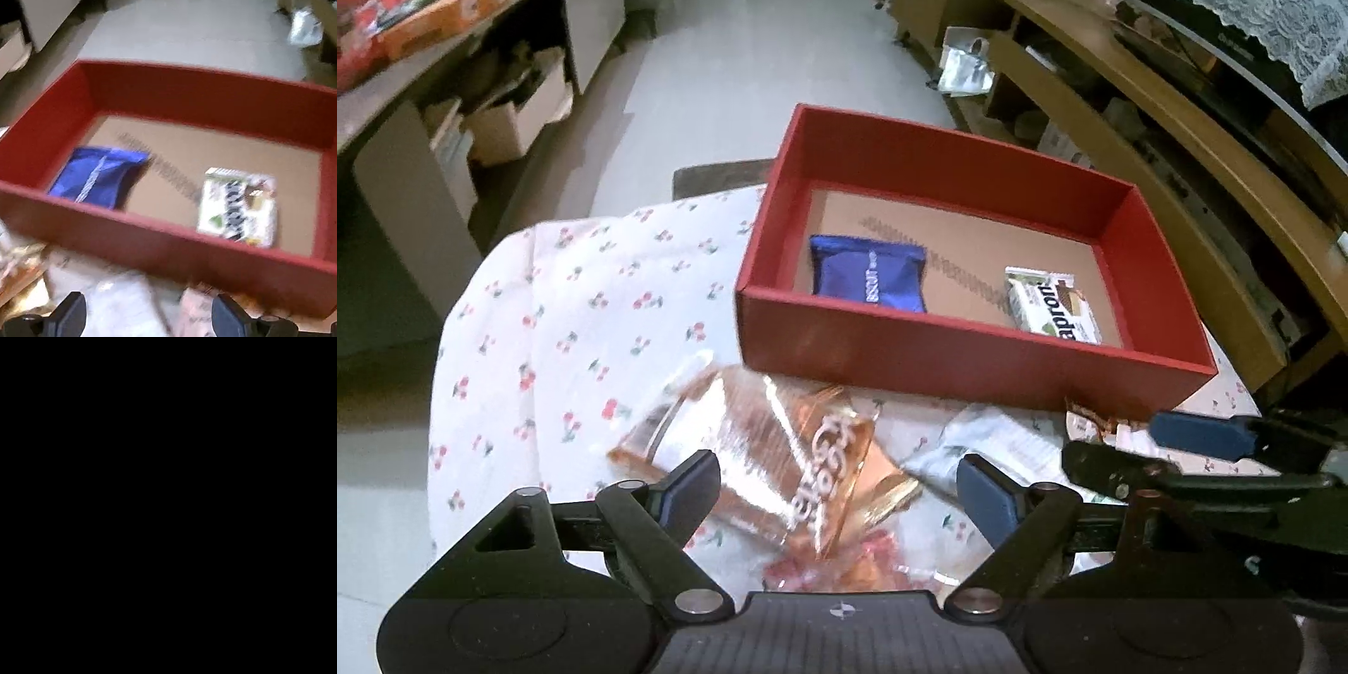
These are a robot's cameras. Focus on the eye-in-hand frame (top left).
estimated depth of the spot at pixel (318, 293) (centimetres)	19
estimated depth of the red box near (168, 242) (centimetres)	20
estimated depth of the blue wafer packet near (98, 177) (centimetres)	30
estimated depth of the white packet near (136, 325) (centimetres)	18
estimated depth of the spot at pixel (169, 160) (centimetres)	33
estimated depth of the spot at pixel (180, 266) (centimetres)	22
